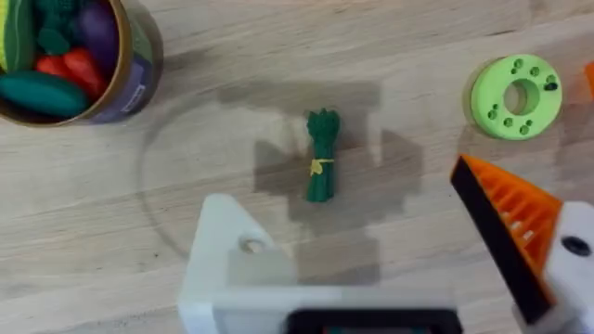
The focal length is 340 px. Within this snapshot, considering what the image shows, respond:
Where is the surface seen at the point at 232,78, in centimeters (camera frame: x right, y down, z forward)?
(-7.1, -10.5, 38.6)

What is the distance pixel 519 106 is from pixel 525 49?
0.219 ft

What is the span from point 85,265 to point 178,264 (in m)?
0.104

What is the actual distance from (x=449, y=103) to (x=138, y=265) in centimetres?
39.9

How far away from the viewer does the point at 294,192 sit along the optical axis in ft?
1.267

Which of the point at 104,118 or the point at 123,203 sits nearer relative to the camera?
the point at 104,118

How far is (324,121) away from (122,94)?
0.197 m

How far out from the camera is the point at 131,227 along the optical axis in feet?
1.256

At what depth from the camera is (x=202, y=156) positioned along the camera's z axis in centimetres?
38.4

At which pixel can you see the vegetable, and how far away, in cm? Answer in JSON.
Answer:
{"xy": [323, 167], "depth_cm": 36.1}

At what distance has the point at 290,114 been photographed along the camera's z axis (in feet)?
1.267

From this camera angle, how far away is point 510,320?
388 millimetres

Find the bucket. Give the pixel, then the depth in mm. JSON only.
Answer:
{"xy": [69, 60], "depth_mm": 304}

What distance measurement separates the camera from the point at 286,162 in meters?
0.386

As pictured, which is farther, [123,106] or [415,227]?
[415,227]

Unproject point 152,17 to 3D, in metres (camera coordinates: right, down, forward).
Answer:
(-0.162, -0.175, 0.385)

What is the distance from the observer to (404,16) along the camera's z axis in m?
0.387

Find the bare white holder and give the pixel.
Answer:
(227, 255)

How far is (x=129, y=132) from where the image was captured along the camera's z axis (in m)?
0.384
